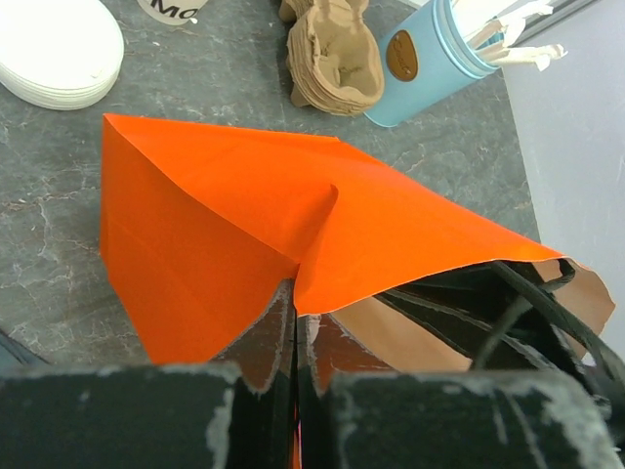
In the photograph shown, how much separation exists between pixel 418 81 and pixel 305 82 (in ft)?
0.462

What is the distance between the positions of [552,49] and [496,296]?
0.358m

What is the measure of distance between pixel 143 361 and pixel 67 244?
4.23 inches

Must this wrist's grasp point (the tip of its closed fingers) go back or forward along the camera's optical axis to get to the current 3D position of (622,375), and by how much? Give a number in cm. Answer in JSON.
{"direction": "forward", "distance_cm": 2.9}

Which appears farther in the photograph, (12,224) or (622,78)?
(622,78)

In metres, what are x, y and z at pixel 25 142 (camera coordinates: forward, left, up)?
(0.313, 0.218, 0.070)

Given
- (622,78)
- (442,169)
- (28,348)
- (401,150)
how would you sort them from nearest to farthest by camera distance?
(28,348) < (401,150) < (442,169) < (622,78)

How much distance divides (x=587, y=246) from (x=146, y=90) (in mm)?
748

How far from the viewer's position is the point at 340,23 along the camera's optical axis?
0.454m

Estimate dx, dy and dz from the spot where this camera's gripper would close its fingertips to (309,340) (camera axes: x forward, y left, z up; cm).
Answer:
(-5.8, -0.5, -0.4)

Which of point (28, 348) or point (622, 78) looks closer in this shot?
point (28, 348)

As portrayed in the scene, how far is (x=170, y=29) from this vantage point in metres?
0.408

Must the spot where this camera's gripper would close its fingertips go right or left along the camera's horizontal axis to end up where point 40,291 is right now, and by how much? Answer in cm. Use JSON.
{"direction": "left", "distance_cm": 19.2}

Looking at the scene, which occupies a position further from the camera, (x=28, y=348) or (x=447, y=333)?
(x=28, y=348)

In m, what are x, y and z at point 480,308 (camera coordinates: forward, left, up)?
(0.183, -0.072, -0.032)

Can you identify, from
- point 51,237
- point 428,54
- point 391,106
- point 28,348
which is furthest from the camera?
point 391,106

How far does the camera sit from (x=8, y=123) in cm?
30.8

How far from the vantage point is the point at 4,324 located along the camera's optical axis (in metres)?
0.283

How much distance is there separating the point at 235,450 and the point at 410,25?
514 mm

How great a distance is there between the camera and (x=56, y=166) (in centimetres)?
32.3

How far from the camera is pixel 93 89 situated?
316 mm

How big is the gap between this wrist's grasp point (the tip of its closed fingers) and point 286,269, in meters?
0.008

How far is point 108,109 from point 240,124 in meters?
0.127

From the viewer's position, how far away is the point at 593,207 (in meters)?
0.740

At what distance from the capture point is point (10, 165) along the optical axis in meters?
0.304

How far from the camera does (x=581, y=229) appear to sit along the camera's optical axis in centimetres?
75.4

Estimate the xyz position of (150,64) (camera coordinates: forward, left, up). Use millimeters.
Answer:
(388, 151, 158)
